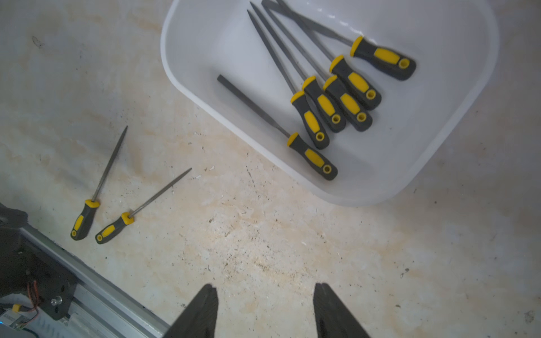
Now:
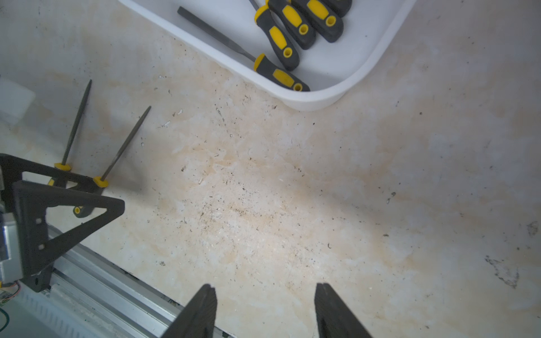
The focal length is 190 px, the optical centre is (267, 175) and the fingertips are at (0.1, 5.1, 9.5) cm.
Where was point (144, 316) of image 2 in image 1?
out of view
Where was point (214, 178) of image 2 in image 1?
[240, 233]
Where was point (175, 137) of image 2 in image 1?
[205, 190]
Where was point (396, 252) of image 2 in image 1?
[407, 323]
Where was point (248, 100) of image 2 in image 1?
[278, 168]
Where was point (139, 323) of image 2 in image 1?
out of view
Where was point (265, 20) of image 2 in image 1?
[300, 104]
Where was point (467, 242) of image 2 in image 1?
[471, 321]
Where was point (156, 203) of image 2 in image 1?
[181, 248]
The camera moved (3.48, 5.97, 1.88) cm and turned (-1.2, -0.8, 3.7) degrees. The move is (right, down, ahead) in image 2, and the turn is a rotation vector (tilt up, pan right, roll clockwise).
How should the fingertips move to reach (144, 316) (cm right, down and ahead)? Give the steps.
Match in image 1: out of view, so can't triangulate
Estimated depth ~ 24.4 cm
Right of the camera ~ -15.8 cm
Down from the camera ~ 17.0 cm
From the fingertips = (right, down, depth) - fingertips = (-15.8, 17.0, 24.4) - (0.1, 5.1, 9.5) = (-15.9, 11.9, 14.9) cm
Would the fingertips close on that exact spot? no
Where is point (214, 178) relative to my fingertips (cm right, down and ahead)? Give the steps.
Match in image 1: (240, 233)
Lens distortion: small, but non-square pixels can throw off triangulation
Estimated depth ~ 21.5 cm
Right of the camera = (x - centre x) * depth / focal length = (214 - 267) * 21.5 / 190 = -6.0 cm
Down from the camera = (y - centre y) * depth / focal length = (178 - 175) * 21.5 / 190 = 0.3 cm
From the fingertips = (right, down, depth) - fingertips = (-6.0, 0.3, 21.5) - (0.1, 5.1, 9.5) = (-6.1, -4.8, 12.0) cm
Would the fingertips close on that exact spot? no
